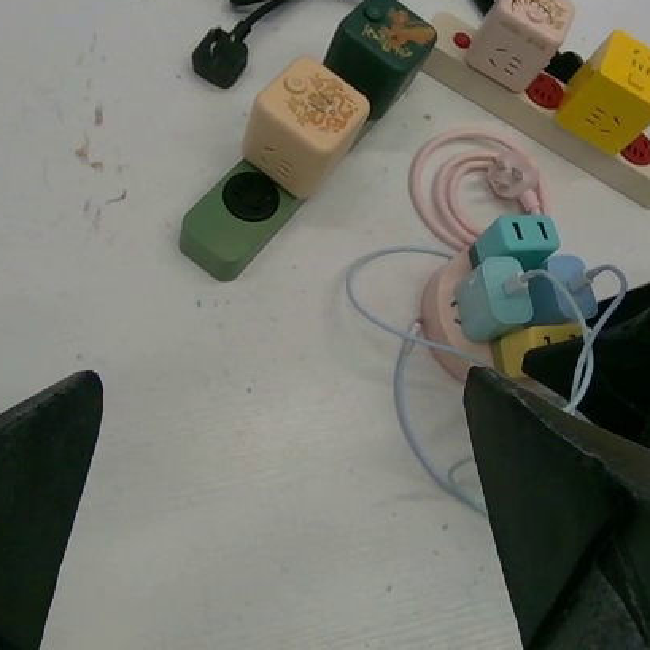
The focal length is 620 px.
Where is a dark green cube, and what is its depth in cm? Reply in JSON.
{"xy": [380, 45], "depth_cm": 40.5}
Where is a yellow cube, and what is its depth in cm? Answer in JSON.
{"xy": [617, 94], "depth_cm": 45.7}
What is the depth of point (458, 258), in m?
0.431
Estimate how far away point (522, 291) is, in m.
0.371
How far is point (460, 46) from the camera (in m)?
0.512
